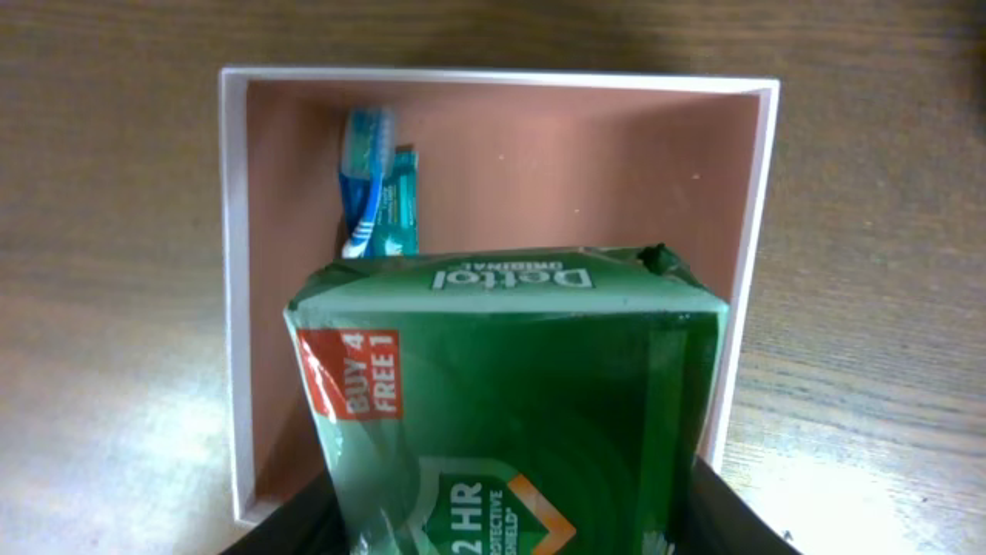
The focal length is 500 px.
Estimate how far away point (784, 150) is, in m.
0.230
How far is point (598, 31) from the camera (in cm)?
23.9
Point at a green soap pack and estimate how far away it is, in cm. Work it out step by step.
Pixel: (509, 369)
Opposite edges: (312, 407), (708, 399)
Span in pixels = sqrt((708 - 312)^2 + (407 - 399)^2) = 396 px
True span ≈ 4.8 cm
Distance from the camera = focal length * true span / span in pixels = 500 * 4.8 / 396 = 6.1 cm
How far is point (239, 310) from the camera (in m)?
0.205
